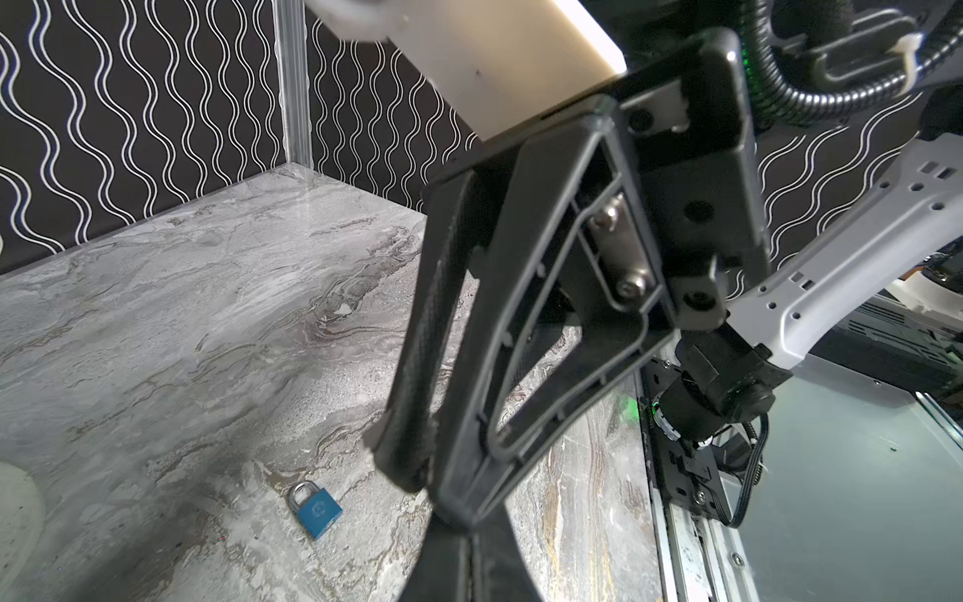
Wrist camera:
Question: Before I go further, how long is the blue padlock?
Answer: 1.7 inches

